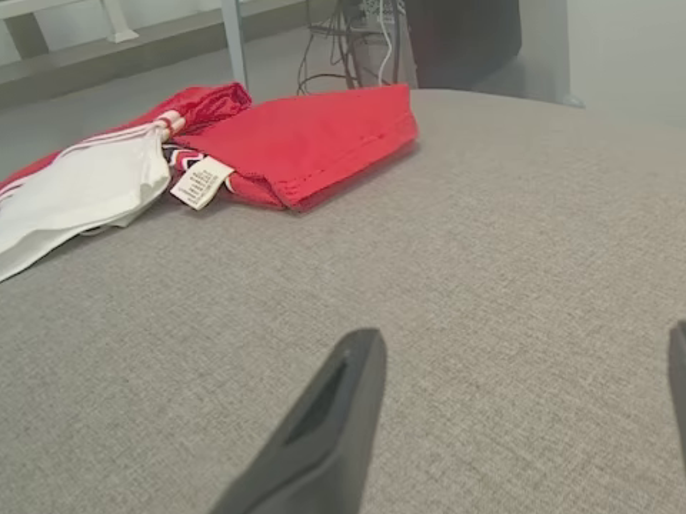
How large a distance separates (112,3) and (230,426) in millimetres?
1719

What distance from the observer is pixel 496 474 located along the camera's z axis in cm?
21.5

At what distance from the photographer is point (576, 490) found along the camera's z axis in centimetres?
20.2

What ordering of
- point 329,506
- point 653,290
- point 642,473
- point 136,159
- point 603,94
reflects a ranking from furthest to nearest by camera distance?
point 603,94, point 136,159, point 653,290, point 642,473, point 329,506

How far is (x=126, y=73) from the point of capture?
1848 mm

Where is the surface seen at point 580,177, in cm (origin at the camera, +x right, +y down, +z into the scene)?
(13.1, -4.4, 37.9)

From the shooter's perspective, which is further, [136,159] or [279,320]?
[136,159]

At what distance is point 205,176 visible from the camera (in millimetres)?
432

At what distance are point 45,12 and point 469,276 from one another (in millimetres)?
1732

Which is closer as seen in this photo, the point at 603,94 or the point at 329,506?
the point at 329,506

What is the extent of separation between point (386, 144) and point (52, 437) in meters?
0.231

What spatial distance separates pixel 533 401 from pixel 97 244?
284mm

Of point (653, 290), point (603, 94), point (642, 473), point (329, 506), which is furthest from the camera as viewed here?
point (603, 94)

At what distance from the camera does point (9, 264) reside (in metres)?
0.433

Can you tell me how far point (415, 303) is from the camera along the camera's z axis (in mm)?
304

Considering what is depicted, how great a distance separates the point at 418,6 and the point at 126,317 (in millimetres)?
1045

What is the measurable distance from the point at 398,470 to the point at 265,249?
175 millimetres

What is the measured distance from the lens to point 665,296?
0.873ft

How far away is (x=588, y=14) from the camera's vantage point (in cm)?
77.9

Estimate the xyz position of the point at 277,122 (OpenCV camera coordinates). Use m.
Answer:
(-0.038, -0.084, 0.461)

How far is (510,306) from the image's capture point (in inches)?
11.22

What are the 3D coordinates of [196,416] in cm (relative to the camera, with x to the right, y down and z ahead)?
(-5.1, 5.8, 28.2)

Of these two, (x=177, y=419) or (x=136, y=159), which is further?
(x=136, y=159)
